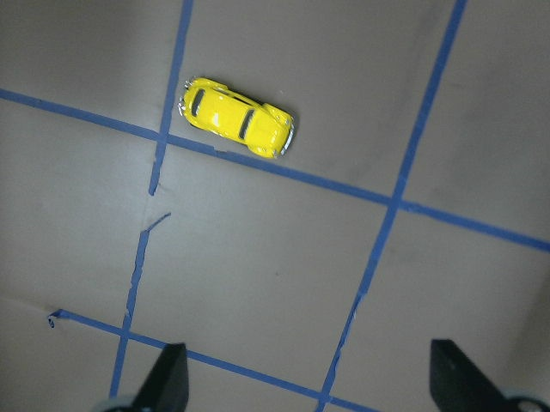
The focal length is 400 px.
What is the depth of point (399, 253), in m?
0.413
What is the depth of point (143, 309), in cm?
46.4
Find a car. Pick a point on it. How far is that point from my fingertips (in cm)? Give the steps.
Where the fingertips would meet: at (307, 352), depth ≈ 16.0 cm
Car: at (215, 109), depth ≈ 36.9 cm
Forward = object depth − fingertip depth = 36.9 − 16.0 = 20.9 cm
Right of the fingertips ≈ -7.1 cm
Down from the fingertips ≈ -14.7 cm
Straight-line distance = √(forward² + right² + down²) = √(20.9² + (-7.1)² + (-14.7)²) = 26.5 cm
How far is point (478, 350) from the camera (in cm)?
42.8
